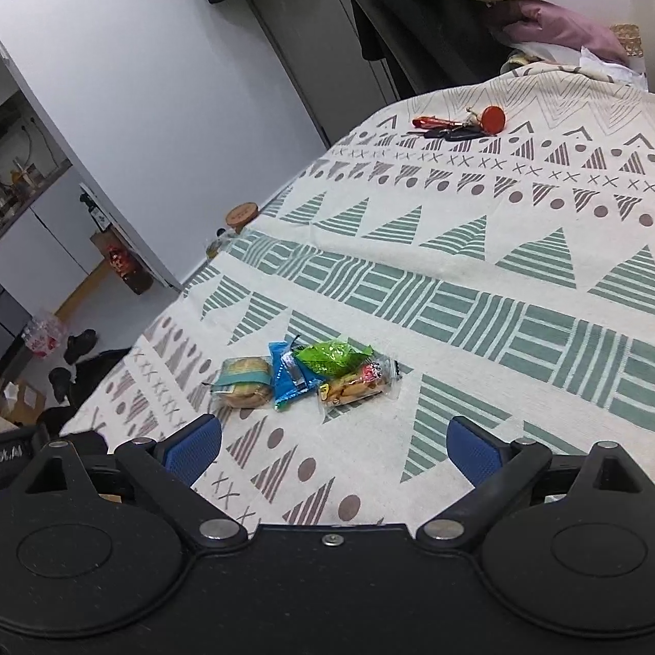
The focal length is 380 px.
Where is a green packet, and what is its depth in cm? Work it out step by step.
Position in the image: (330, 358)
Opposite edges: (301, 364), (373, 354)
Apparent size = √((373 - 301)² + (364 - 354)²) = 73 px
Real size ≈ 5.5 cm
Depth = focal length · real size / apparent size = 380 · 5.5 / 73 = 28.6 cm
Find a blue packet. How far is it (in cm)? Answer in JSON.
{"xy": [288, 381], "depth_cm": 30.7}
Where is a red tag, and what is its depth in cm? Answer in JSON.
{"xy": [493, 119], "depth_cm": 43.8}
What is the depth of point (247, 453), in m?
0.291
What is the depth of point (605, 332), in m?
0.209
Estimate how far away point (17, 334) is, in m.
2.230
